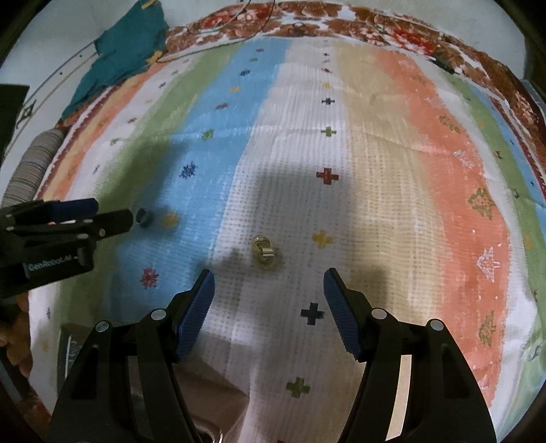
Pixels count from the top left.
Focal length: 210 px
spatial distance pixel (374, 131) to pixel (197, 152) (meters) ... 0.199
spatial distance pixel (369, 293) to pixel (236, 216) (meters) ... 0.122
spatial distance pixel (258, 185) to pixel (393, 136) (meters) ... 0.161
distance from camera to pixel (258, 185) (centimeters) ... 18.4
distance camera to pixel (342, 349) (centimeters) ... 11.9
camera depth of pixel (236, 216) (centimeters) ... 17.5
